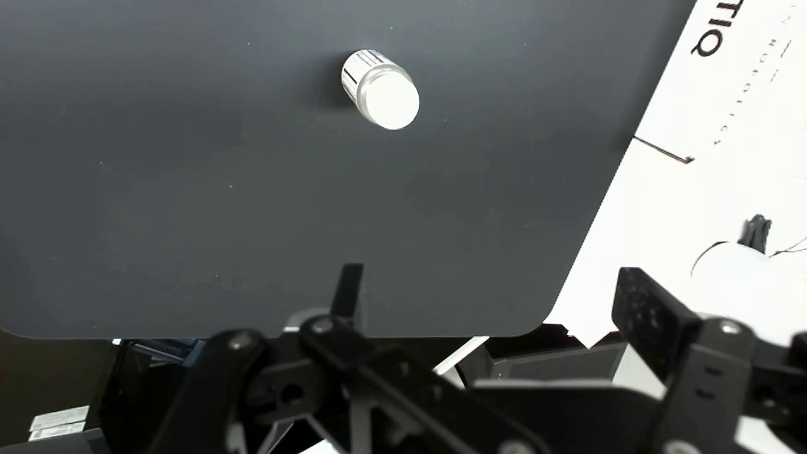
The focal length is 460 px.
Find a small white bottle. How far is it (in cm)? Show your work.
Pixel: (376, 82)
Edge pixels: (359, 110), (401, 68)
Size in pixels = √((401 - 359)² + (110 - 68)²) = 59 px
Actual size ≈ 4.7 cm
Depth = focal length × actual size / size in pixels = 460 × 4.7 / 59 = 36.6 cm
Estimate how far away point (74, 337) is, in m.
0.495
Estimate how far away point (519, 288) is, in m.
0.658
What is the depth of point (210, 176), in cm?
45.5
